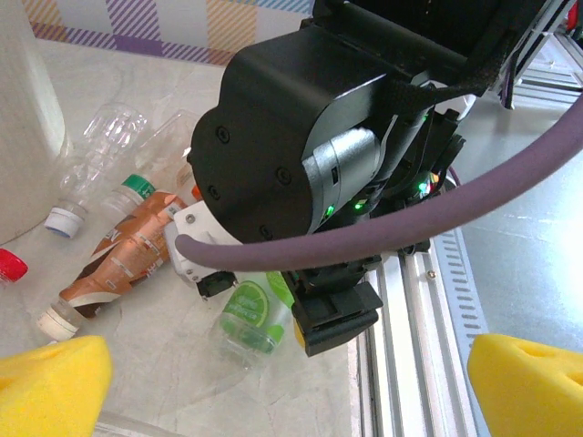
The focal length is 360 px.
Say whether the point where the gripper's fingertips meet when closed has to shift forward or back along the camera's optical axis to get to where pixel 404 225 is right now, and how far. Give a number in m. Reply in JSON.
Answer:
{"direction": "back", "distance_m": 0.022}

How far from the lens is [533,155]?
0.224ft

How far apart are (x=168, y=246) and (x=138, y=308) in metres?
0.17

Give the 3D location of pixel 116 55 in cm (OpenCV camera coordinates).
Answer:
(-28.6, -27.7, 59.6)

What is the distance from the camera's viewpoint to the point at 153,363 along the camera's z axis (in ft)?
1.05

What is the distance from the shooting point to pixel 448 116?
354mm

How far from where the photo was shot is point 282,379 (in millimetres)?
329

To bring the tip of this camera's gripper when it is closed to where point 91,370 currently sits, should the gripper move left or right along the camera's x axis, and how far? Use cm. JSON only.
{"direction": "left", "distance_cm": 4.7}

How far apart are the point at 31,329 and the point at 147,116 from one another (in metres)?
0.32

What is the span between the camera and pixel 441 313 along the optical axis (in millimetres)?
387

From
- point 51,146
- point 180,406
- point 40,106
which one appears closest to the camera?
point 180,406

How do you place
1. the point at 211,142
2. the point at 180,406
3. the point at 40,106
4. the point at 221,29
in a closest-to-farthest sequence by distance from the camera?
the point at 211,142, the point at 180,406, the point at 40,106, the point at 221,29

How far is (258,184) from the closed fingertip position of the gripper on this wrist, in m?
0.06

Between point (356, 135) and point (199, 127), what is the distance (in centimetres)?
5.6

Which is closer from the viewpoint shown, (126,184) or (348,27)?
(348,27)

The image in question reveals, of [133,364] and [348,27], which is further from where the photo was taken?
[133,364]

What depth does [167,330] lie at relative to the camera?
341 millimetres

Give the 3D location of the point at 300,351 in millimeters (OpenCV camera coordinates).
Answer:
(13, 128, 345)

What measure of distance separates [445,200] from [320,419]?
0.30 m

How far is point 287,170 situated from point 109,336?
0.985ft

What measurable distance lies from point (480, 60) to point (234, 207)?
0.346 feet

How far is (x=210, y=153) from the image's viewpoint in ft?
0.43

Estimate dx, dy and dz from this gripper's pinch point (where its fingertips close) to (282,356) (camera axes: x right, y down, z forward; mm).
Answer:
(-4, 96, 248)

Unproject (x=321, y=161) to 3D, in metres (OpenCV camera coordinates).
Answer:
(0.011, -0.018, 0.113)

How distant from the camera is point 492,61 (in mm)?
129

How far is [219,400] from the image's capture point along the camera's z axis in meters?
0.31

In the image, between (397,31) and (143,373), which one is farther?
(143,373)
